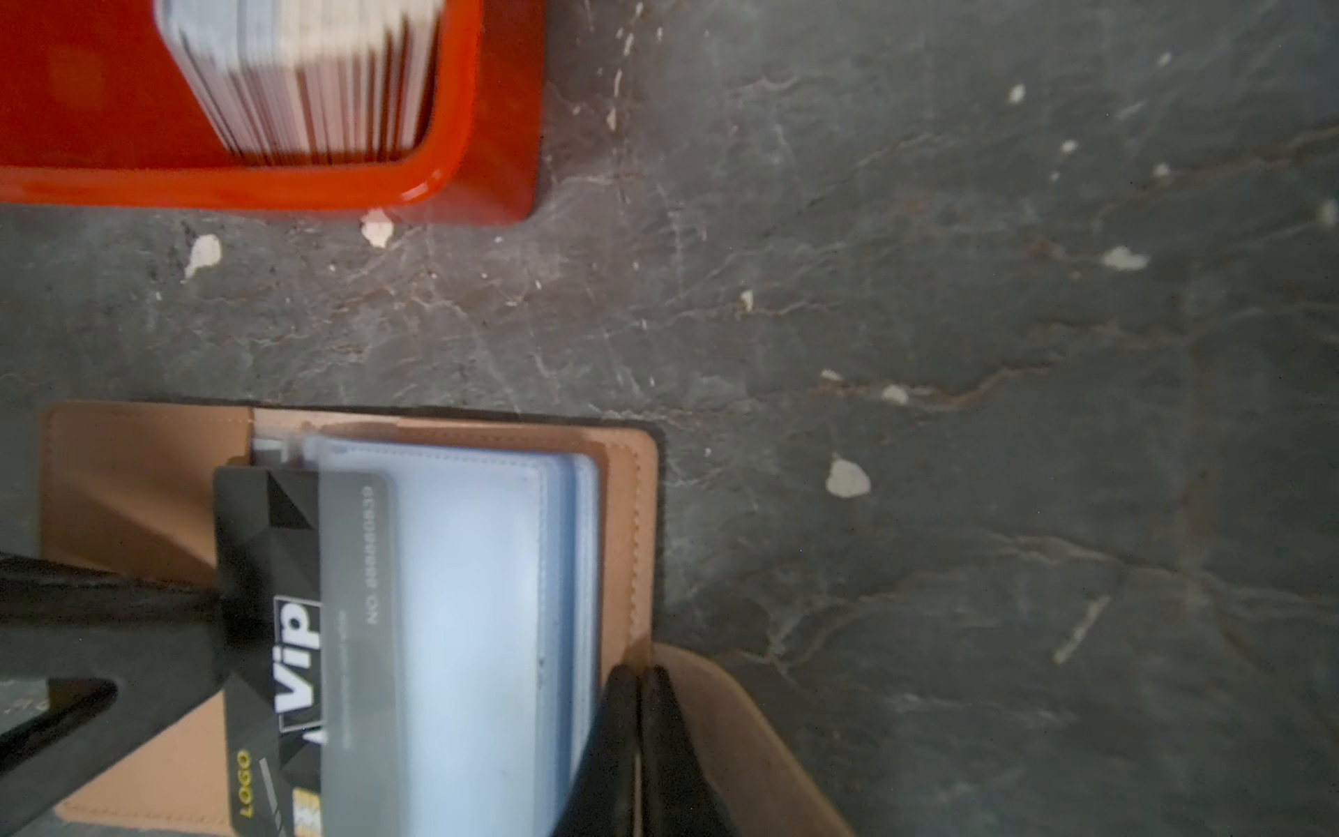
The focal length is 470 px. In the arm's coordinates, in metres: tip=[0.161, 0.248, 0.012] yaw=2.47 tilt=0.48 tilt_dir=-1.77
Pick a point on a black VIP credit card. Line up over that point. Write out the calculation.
Black VIP credit card: pixel (300, 524)
Spot straight below the gripper: (642, 672)
Offset right in the picture ≈ -0.073 m
Offset up in the picture ≈ 0.030 m
Picture right, in the arm's axes = (cos(yaw), sin(yaw)) = (cos(2.47), sin(2.47)) = (-0.783, 0.622)
Picture up, in the arm's axes = (-sin(yaw), cos(yaw)) = (-0.622, -0.783)
Move = offset right · picture right + offset up · picture up = -0.073 · (-0.783, 0.622) + 0.030 · (-0.622, -0.783) = (0.038, -0.069) m
New position = tip + move = (0.161, 0.248) + (0.038, -0.069) = (0.199, 0.179) m
Distance to move = √(0.038² + (-0.069)²) = 0.079 m
Lined up before moving (within 0.02 m)? 0.079 ≥ 0.02, so no
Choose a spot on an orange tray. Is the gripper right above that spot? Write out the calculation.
Orange tray: pixel (109, 137)
Spot straight below the gripper: (642, 672)
Offset right in the picture ≈ -0.097 m
Offset up in the picture ≈ 0.102 m
Picture right, in the arm's axes = (cos(yaw), sin(yaw)) = (cos(2.47), sin(2.47)) = (-0.783, 0.622)
Picture up, in the arm's axes = (-sin(yaw), cos(yaw)) = (-0.622, -0.783)
Move = offset right · picture right + offset up · picture up = -0.097 · (-0.783, 0.622) + 0.102 · (-0.622, -0.783) = (0.013, -0.140) m
New position = tip + move = (0.161, 0.248) + (0.013, -0.140) = (0.174, 0.108) m
Distance to move = √(0.013² + (-0.140)²) = 0.141 m
Lined up (within 0.02 m)? 0.141 ≥ 0.02, so no
